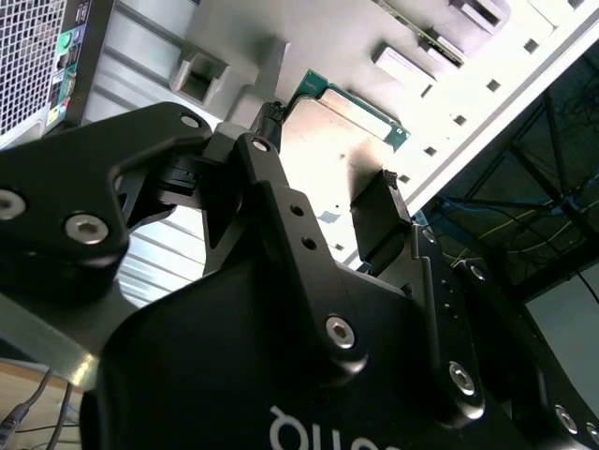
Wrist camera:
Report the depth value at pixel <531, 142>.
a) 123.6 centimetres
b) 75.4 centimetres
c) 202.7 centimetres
a
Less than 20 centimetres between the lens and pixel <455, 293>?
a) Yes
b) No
a
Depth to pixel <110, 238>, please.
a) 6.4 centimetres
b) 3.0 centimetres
a
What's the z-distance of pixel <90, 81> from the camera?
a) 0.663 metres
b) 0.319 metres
b
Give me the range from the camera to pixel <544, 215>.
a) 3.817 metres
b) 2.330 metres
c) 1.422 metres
c
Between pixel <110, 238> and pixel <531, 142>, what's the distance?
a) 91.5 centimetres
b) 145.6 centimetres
b
